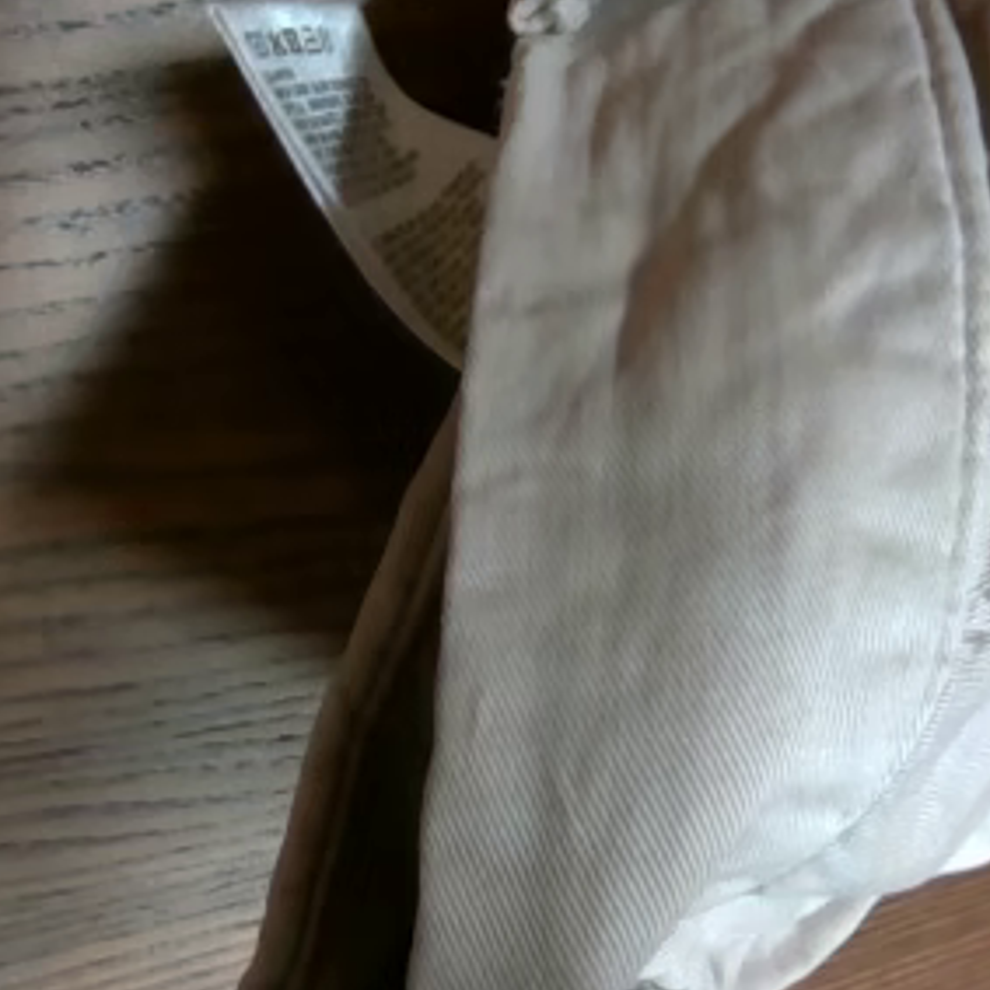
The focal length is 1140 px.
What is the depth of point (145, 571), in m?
0.17
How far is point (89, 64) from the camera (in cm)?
14.5
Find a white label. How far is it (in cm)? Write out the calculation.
Location: (393, 166)
Endpoints: (315, 200), (446, 119)
Size in pixels = sqrt((446 - 315)^2 + (200 - 119)^2) = 154 px
Real size ≈ 2.2 cm
Distance from the camera = focal length * real size / size in pixels = 1140 * 2.2 / 154 = 16.3 cm
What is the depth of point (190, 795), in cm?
18.2
